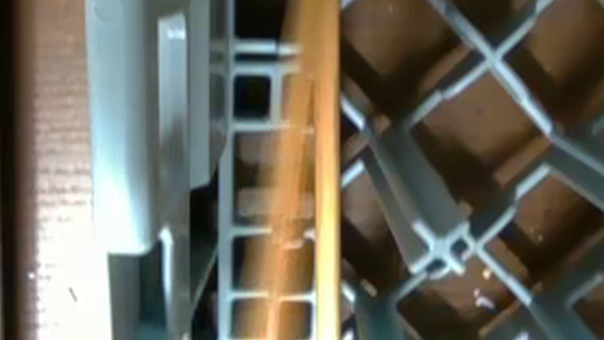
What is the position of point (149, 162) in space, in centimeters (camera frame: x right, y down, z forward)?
(-2.5, -0.1, 11.8)

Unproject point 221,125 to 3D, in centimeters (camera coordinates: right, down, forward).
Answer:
(-2.1, -1.2, 18.5)

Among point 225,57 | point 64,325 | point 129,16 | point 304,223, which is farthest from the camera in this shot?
point 64,325

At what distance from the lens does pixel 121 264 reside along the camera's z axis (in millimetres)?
124

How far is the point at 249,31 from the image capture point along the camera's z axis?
201 millimetres

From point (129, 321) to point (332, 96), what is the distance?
0.088 metres

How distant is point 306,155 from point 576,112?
83mm

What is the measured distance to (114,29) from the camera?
0.111 m

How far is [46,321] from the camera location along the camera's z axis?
22.9 centimetres

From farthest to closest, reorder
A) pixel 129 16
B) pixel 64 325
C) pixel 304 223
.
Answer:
pixel 64 325 → pixel 304 223 → pixel 129 16

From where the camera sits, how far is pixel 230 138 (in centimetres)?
19.9

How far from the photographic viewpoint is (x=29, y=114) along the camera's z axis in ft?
0.692

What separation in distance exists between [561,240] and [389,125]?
69 mm

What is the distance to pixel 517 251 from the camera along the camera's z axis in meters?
0.225

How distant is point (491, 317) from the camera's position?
23.2 centimetres

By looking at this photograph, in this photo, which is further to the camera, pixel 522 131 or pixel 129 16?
pixel 522 131

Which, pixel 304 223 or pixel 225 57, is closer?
pixel 225 57

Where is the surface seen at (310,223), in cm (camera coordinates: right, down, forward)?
(0.2, 1.5, 20.5)

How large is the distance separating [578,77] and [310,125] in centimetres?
8.2

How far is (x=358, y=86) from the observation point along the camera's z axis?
20.9cm

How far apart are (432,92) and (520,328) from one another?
7.8 cm

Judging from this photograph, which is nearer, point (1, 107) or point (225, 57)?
point (225, 57)

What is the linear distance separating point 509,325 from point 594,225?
4.1 centimetres
